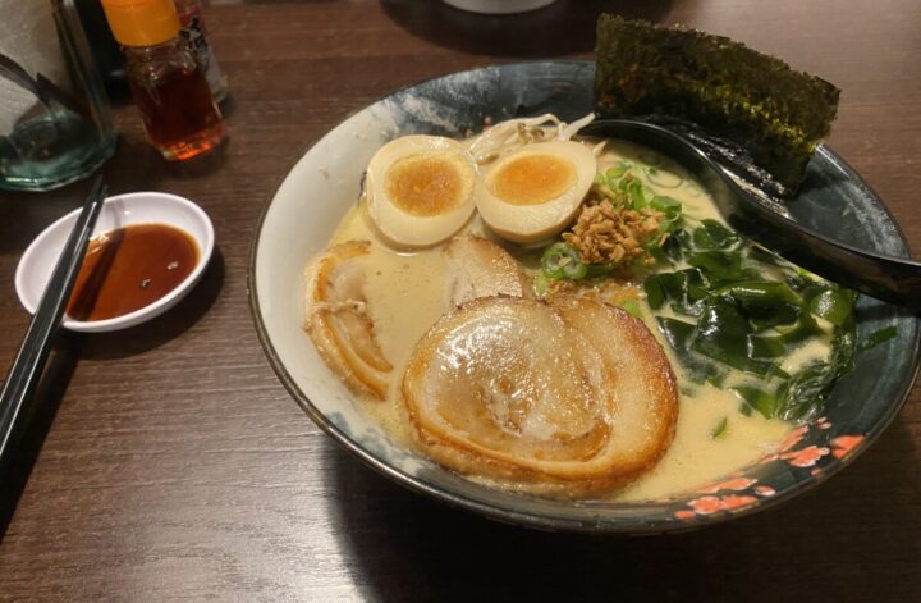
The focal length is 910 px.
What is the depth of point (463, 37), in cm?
56.2
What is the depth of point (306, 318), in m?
0.318
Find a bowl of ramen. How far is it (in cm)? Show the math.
Pixel: (567, 313)
Edges: (260, 231), (899, 405)
Apparent span = √((899 − 260)² + (405 − 231)²) = 662 px
Physical span ≈ 23.2 cm
Distance = focal length × physical span / apparent span = 910 × 23.2 / 662 = 31.9 cm
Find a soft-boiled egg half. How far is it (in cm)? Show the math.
Pixel: (535, 190)
Edges: (484, 220), (594, 155)
Apparent span = √((594 − 484)² + (220 − 155)²) = 128 px
Physical span ≈ 5.1 cm
Distance = focal length × physical span / apparent span = 910 × 5.1 / 128 = 36.3 cm
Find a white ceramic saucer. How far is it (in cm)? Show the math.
Pixel: (110, 220)
Edges: (15, 284), (210, 220)
Apparent span = √((210 − 15)² + (284 − 220)²) = 205 px
Physical span ≈ 9.5 cm
Distance = focal length × physical span / apparent span = 910 × 9.5 / 205 = 42.2 cm
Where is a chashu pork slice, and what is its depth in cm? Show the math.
Pixel: (543, 394)
Edges: (404, 382), (676, 407)
Apparent span = √((676 − 404)² + (407 − 382)²) = 273 px
Physical span ≈ 8.6 cm
Distance = focal length × physical span / apparent span = 910 × 8.6 / 273 = 28.7 cm
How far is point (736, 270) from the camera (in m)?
0.341
